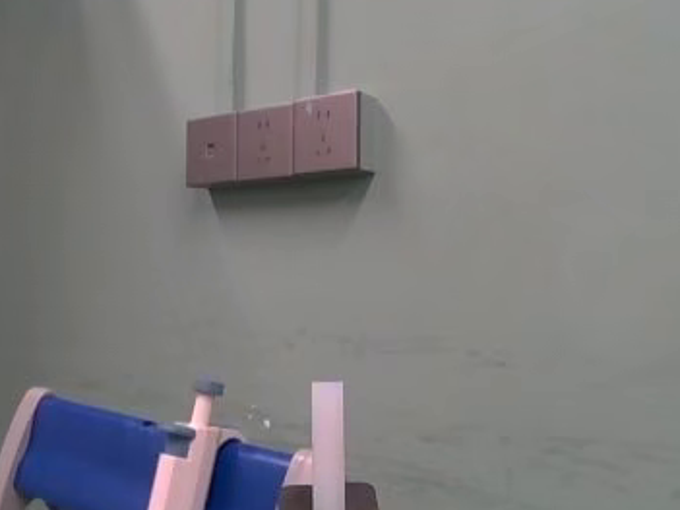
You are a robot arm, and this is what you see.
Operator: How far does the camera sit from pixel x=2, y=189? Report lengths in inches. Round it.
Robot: 50
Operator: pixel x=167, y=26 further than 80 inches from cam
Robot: no
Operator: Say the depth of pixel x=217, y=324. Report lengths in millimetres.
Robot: 958
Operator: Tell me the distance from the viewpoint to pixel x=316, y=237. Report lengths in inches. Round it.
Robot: 35
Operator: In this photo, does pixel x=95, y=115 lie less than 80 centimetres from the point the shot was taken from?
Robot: no
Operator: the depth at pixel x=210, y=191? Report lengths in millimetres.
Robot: 978
